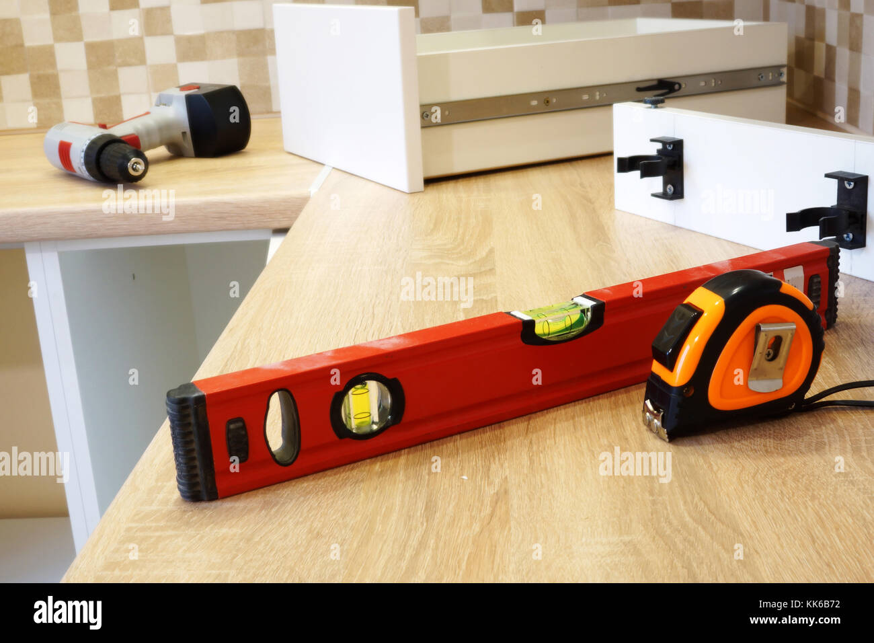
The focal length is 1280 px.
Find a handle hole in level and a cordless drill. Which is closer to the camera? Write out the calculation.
Handle hole in level: at (282, 427), depth ≈ 64.6 cm
Cordless drill: at (154, 128), depth ≈ 117.1 cm
Compare the depths: 64.6 < 117.1
Answer: handle hole in level
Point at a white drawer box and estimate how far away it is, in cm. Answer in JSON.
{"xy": [501, 87], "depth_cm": 107.9}
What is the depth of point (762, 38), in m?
1.141
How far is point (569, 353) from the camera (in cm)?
68.5
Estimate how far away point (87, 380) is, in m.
1.080
